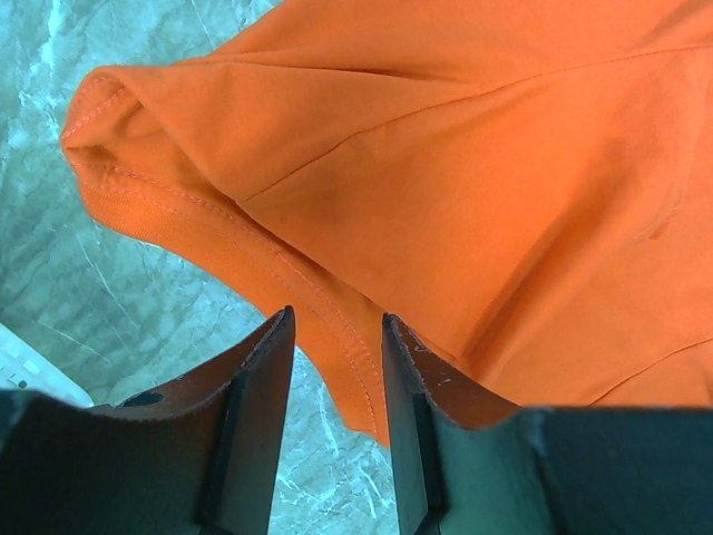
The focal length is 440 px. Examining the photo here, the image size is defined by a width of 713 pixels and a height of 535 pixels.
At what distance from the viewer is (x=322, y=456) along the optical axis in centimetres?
24.6

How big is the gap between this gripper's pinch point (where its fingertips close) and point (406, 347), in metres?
0.04

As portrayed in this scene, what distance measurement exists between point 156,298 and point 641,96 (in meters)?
0.25

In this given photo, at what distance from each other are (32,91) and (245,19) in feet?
0.29

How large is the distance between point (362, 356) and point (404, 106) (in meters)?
0.12

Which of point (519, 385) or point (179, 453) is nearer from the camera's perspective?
point (179, 453)

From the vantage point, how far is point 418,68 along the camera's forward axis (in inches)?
6.89

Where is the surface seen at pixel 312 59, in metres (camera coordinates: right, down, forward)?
(-0.016, -0.081, 0.167)

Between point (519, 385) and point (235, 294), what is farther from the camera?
point (519, 385)

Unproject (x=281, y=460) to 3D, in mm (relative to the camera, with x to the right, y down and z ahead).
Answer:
(-41, 107, 243)

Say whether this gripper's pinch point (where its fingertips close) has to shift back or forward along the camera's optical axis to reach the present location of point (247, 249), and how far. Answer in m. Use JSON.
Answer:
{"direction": "forward", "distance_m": 0.044}

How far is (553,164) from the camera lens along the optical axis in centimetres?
20.5

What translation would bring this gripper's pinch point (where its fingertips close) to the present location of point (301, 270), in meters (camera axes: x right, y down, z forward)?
(-0.019, -0.018, 0.056)

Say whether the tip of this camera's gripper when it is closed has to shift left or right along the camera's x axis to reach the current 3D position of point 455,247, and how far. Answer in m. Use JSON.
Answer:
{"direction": "right", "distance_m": 0.055}

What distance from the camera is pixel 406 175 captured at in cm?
19.4

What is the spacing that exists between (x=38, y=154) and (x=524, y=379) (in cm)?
26.1

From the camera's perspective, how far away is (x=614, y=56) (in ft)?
0.64

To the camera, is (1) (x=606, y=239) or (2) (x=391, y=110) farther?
(1) (x=606, y=239)

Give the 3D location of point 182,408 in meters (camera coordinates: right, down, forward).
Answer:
(-0.027, 0.022, 0.068)

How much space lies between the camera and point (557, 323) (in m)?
0.24

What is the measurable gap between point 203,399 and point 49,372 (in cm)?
16.7

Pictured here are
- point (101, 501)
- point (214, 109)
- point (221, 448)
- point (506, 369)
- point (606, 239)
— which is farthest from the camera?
point (506, 369)

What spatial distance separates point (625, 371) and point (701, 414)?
265mm

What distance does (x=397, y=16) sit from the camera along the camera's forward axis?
172 millimetres

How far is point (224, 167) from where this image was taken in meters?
0.16

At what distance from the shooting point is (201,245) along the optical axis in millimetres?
189

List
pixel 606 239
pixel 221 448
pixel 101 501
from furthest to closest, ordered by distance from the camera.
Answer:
pixel 606 239
pixel 221 448
pixel 101 501
